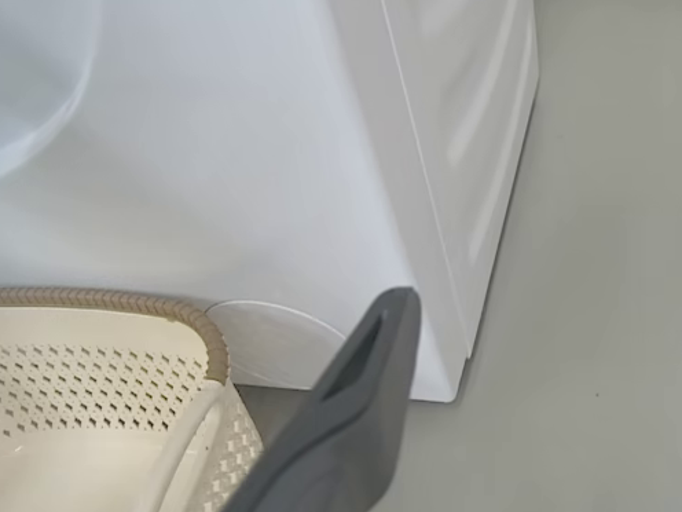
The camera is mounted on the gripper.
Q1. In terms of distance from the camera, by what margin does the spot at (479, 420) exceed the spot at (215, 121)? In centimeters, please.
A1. About 14.2 centimeters.

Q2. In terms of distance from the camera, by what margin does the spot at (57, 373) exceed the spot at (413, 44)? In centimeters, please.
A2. About 19.5 centimeters.

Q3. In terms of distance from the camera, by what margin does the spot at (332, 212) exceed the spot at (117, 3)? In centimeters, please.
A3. About 5.4 centimeters.

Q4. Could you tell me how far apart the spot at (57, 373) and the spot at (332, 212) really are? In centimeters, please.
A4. Close to 28.1 centimeters.

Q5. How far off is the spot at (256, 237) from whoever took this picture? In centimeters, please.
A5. Roughly 36.7 centimeters from the viewpoint.

